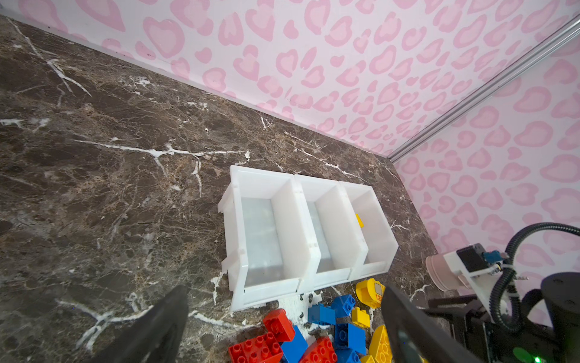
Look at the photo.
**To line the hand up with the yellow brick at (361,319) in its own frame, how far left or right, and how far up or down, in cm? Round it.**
Right: 14 cm, then down: 29 cm.

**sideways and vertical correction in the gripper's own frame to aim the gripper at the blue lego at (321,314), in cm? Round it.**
Right: 6 cm, then down: 23 cm.

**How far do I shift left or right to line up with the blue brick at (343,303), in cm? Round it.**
Right: 10 cm.

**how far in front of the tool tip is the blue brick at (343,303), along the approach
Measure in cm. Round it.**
16 cm.

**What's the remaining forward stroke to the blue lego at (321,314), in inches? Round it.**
5 in.

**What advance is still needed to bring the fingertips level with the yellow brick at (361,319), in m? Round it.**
0.16 m.

